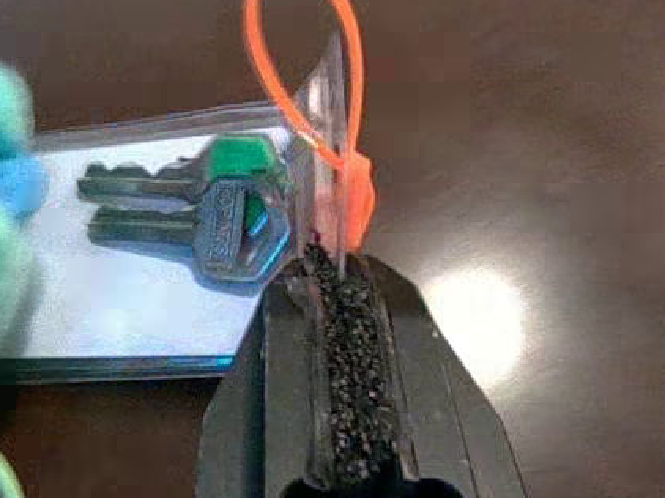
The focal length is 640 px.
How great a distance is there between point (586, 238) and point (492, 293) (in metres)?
0.026

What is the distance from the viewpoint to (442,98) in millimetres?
169

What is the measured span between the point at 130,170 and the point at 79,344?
1.72 inches

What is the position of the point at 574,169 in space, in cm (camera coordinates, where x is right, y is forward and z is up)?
(5.7, 15.6, 1.9)

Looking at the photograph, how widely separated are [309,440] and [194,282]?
6.8cm

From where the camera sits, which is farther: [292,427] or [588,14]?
[588,14]

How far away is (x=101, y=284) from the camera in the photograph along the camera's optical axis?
0.135 meters

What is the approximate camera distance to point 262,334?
0.083 metres

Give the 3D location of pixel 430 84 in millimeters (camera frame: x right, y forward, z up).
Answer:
(26, 172, 44)

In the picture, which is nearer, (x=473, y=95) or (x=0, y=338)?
(x=0, y=338)

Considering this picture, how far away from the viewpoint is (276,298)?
89mm

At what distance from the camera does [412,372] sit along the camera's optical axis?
79 millimetres

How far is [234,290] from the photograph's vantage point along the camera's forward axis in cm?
12.9

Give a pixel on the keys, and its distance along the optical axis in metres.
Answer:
(213, 210), 0.133 metres

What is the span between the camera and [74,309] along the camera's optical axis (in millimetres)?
133

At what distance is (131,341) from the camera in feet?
0.423

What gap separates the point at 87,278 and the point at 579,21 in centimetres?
15.3

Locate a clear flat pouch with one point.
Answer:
(142, 287)

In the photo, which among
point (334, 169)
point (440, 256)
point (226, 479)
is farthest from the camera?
point (440, 256)
